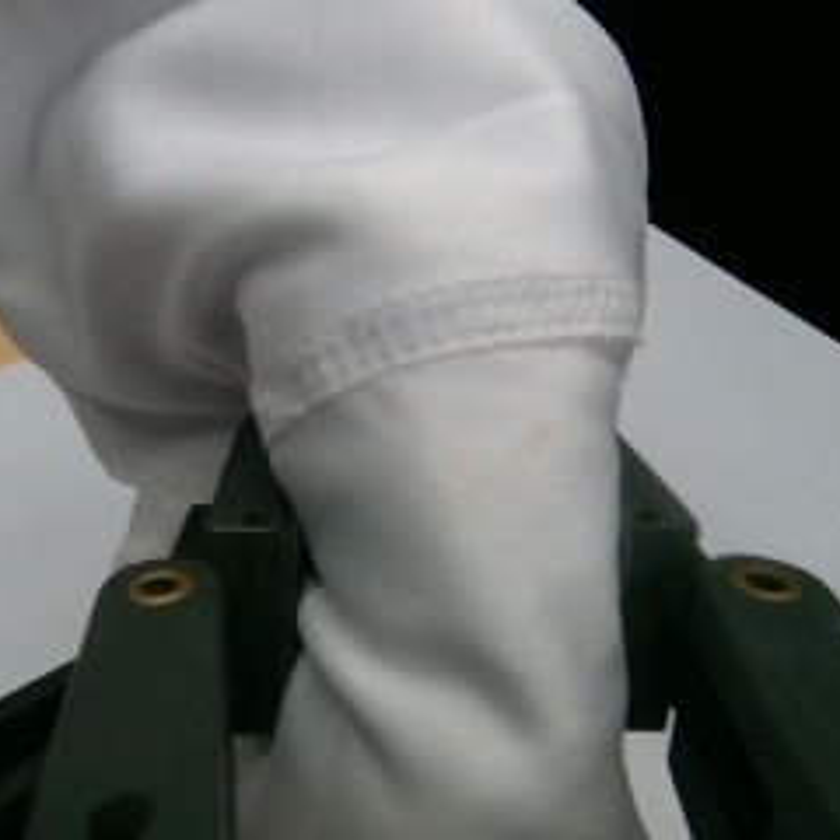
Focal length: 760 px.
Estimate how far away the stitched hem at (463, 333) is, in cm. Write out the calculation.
Actual span ≈ 4.0 cm
Endpoints: (252, 391), (638, 287)
Span in pixels = √((638 - 252)² + (391 - 287)²) = 400 px
Depth = focal length · actual span / span in pixels = 760 · 4.0 / 400 = 7.6 cm
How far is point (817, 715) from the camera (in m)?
0.057
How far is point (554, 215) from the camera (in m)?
0.072
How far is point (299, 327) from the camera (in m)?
0.074
